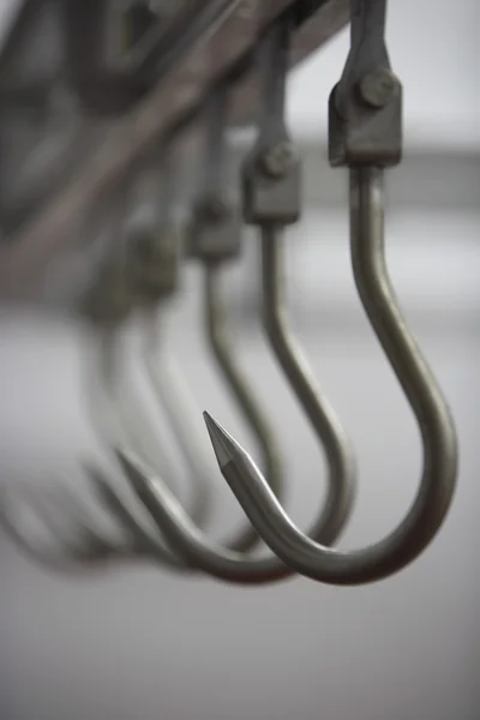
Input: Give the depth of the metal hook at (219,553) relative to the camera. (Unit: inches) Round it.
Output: The camera is 23 in from the metal hook at (219,553).
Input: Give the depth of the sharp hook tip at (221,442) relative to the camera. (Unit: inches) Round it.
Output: The camera is 21 in from the sharp hook tip at (221,442).
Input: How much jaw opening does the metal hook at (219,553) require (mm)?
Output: Around 86 mm across.
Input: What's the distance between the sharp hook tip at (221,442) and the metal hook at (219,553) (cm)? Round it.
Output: Looks like 8 cm.
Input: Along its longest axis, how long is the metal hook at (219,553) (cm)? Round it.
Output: 20 cm end to end.
